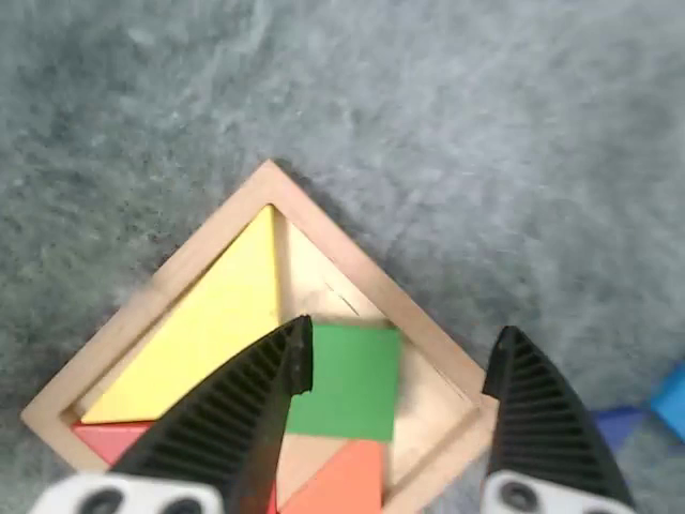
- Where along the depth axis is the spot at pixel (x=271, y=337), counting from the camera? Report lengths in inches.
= 4.5
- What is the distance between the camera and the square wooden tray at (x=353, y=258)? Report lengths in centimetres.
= 15.8
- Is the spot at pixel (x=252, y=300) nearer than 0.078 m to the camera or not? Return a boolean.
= False
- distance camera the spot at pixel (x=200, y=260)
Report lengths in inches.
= 6.2
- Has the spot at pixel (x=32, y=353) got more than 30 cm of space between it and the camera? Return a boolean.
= False
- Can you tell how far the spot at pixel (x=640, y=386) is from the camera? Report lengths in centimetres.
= 17.3
